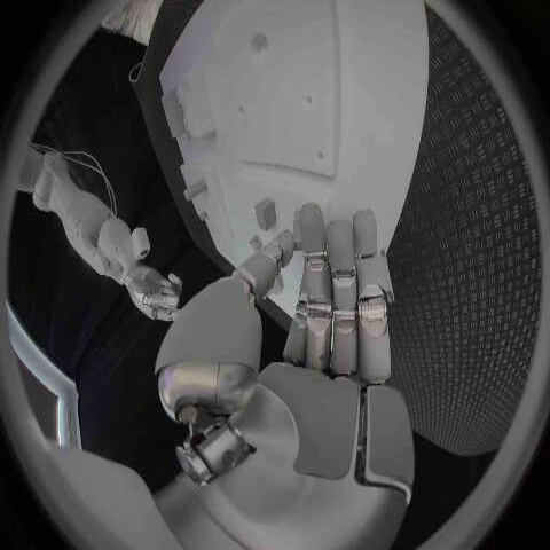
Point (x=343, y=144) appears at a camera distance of 8.1 cm.
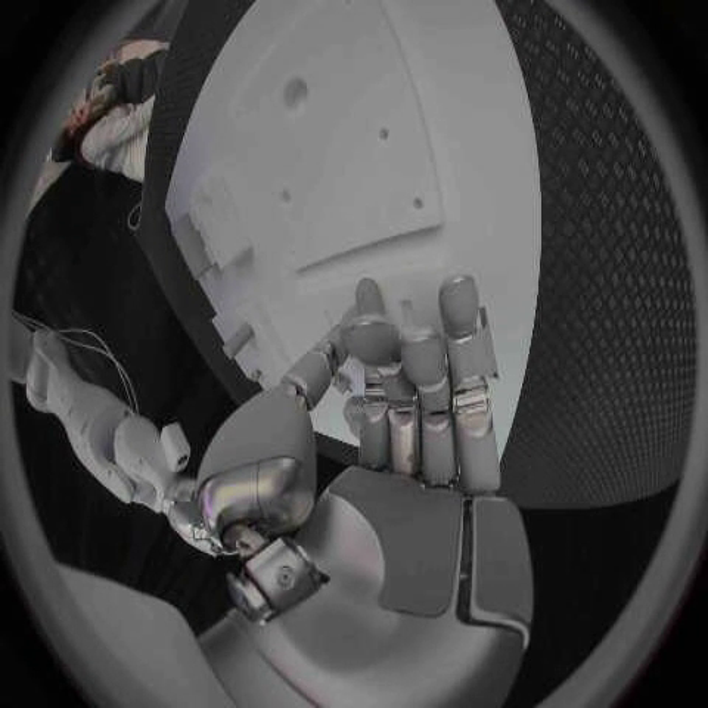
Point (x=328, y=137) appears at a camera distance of 7.7 cm.
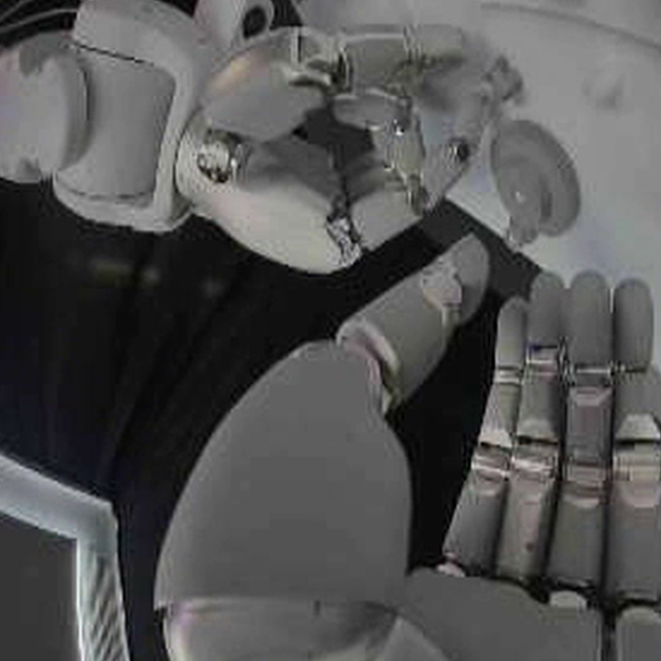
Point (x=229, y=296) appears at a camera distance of 125.0 cm.
